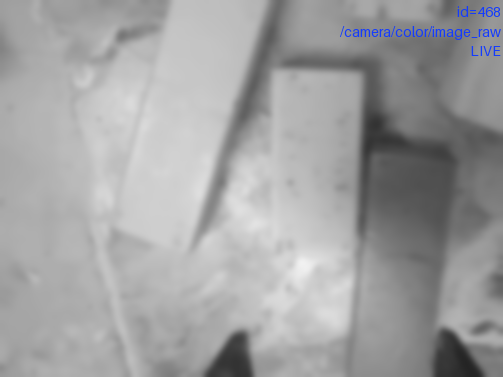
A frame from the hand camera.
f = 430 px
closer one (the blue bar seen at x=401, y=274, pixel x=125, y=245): the blue bar seen at x=401, y=274
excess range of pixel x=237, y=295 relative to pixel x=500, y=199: 0.035 m
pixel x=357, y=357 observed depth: 0.157 m
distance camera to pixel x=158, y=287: 0.183 m
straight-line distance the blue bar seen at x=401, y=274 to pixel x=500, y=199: 0.045 m
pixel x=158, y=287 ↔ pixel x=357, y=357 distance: 0.079 m
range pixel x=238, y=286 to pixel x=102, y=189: 0.061 m
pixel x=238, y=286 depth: 0.176 m
